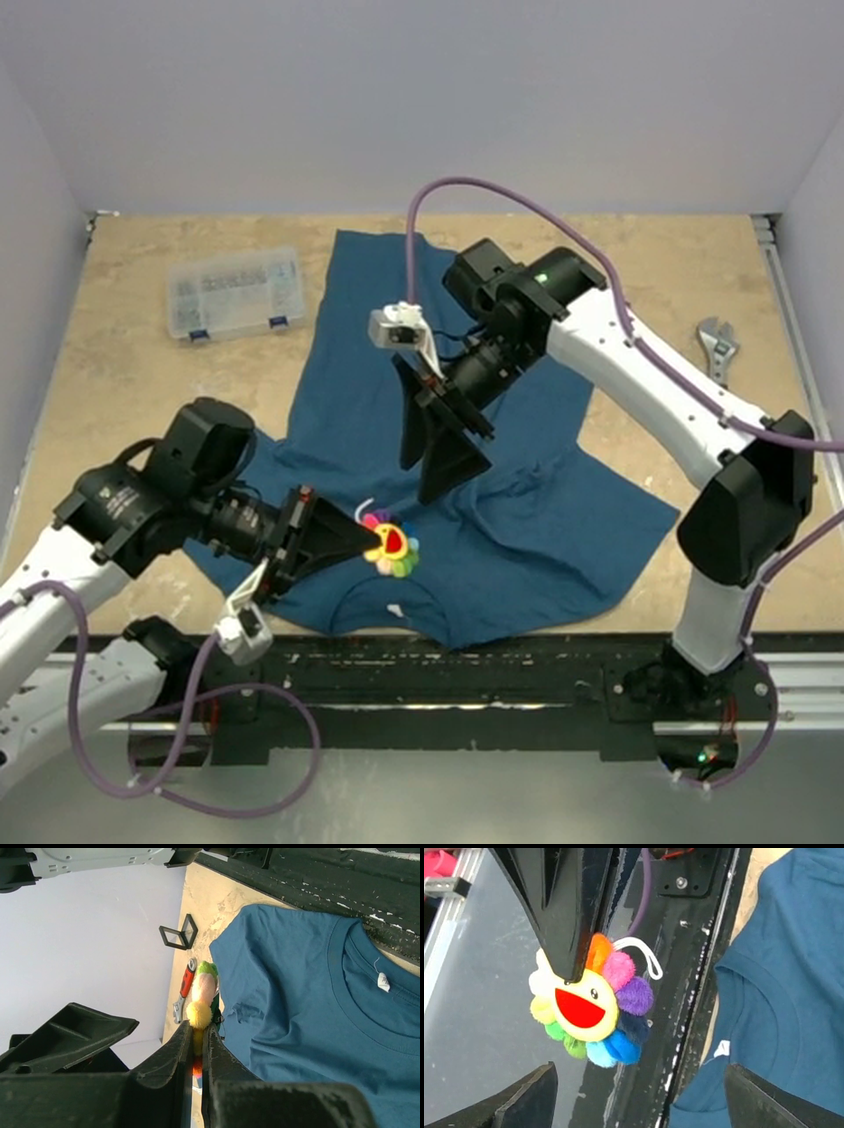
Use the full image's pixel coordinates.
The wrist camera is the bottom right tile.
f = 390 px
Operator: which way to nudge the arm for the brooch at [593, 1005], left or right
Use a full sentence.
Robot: With the gripper as reference, the brooch at [593, 1005] sits to the left.
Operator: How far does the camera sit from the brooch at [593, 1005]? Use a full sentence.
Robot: From where the picture was taken, the brooch at [593, 1005] is about 7.5 in away.
